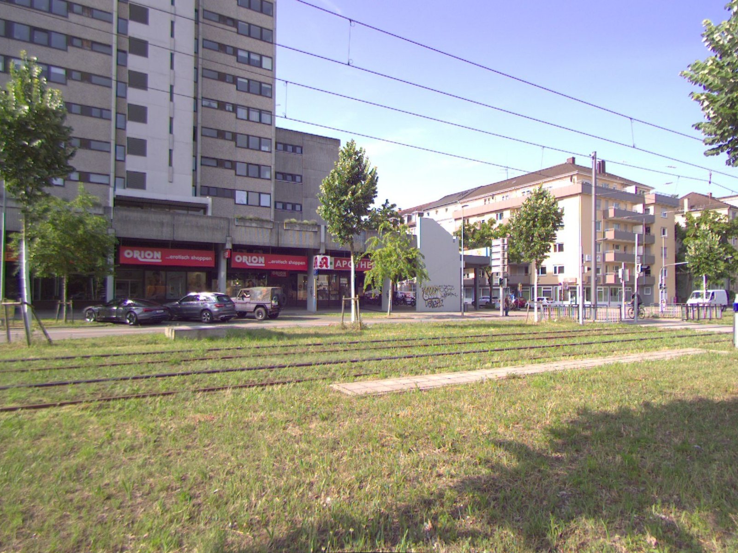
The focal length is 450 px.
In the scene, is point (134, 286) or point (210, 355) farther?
point (134, 286)

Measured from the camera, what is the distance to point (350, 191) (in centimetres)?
1726

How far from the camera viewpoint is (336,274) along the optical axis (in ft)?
146

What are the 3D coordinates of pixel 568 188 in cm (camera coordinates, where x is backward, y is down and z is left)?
(-5805, -1088, -2568)

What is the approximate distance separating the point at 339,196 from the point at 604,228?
53196mm

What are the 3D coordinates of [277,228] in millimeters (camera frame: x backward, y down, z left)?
(-34212, -3453, 6818)

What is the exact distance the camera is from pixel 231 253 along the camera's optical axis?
3390 cm

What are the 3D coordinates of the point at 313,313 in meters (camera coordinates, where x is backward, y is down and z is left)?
(-31.21, 2.43, 3.80)

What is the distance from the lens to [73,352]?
946 cm

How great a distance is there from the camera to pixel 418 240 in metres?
41.1

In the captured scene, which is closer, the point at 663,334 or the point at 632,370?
the point at 632,370

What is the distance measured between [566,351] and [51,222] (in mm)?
23628

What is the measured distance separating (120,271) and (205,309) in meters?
17.0

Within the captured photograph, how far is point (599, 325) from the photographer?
18564mm

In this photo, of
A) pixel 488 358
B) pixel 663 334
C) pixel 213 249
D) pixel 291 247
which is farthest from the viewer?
pixel 291 247

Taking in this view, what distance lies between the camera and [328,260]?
1492 inches

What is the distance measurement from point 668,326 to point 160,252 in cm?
2982

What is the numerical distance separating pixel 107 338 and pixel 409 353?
838 centimetres

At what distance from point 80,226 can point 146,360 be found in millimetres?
18134

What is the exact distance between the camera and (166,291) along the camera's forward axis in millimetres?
36925

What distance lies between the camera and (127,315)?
2402cm

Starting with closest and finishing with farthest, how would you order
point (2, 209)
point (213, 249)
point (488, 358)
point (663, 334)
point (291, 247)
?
point (488, 358), point (663, 334), point (2, 209), point (213, 249), point (291, 247)

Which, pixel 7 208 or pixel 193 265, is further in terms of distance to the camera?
pixel 193 265
